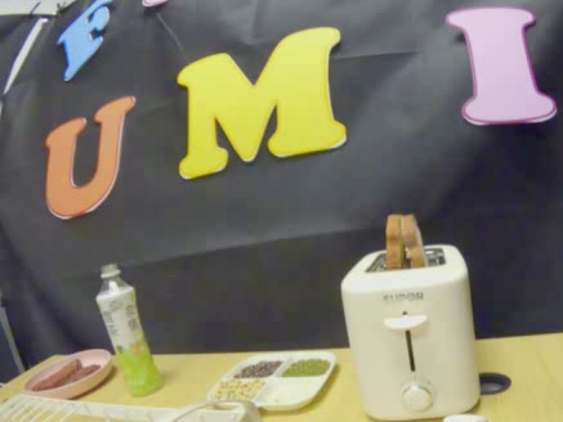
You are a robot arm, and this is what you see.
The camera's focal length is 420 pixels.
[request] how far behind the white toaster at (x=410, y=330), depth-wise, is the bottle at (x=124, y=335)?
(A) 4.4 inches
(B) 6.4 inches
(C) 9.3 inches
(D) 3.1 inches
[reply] C
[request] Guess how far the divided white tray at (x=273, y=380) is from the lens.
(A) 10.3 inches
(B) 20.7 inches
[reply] B
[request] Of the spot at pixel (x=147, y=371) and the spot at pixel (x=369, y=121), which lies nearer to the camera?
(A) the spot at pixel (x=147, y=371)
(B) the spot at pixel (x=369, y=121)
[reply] A
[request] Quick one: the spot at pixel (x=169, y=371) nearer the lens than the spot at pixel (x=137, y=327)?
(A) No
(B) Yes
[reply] A
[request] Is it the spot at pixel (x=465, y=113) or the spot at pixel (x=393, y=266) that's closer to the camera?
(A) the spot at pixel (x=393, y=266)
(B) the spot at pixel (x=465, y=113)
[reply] A
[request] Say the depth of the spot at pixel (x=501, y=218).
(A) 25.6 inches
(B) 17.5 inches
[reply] A
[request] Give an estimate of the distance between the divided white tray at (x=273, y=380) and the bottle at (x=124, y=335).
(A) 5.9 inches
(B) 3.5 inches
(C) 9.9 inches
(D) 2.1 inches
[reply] C
